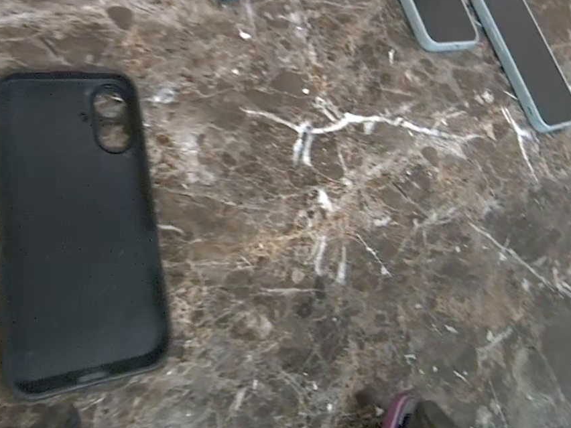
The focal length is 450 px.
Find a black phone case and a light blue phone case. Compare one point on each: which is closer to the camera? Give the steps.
Black phone case: at (85, 301), depth ≈ 21.5 cm
Light blue phone case: at (478, 3), depth ≈ 44.8 cm
Depths: 21.5 < 44.8
Answer: black phone case
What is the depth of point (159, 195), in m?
0.251
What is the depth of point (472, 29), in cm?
41.9
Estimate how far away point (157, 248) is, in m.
0.237
